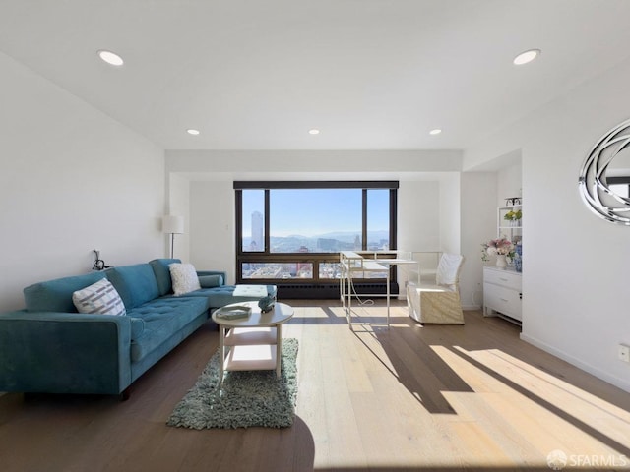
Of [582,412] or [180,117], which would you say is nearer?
[582,412]

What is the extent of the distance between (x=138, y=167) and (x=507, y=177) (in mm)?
5267

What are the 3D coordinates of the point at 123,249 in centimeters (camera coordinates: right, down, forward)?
(-237, 16, 312)

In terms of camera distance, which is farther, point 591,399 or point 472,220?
point 472,220

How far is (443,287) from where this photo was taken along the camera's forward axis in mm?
3635

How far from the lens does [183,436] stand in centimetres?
149

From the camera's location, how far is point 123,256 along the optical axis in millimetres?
3119

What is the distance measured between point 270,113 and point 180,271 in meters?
2.28

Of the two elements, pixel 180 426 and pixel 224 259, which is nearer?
pixel 180 426

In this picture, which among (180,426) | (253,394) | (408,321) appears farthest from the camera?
(408,321)

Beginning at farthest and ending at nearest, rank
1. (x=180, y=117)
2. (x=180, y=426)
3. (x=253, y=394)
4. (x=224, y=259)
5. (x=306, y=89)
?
1. (x=224, y=259)
2. (x=180, y=117)
3. (x=306, y=89)
4. (x=253, y=394)
5. (x=180, y=426)

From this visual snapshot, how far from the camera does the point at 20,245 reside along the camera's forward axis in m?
2.03

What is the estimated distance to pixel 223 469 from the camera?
1.28 meters

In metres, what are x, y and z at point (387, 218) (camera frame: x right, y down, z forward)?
(1.43, -0.34, 4.96)

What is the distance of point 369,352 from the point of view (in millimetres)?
2572

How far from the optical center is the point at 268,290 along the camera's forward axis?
3.52m

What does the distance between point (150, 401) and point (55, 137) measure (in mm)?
2451

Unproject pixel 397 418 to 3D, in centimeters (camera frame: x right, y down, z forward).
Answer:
(53, 119, 164)

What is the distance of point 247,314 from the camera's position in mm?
2135

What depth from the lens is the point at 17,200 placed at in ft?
6.61

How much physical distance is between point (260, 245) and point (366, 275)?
84.3 inches

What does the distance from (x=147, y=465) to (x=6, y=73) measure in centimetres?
292

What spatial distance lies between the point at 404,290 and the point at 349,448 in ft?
11.9
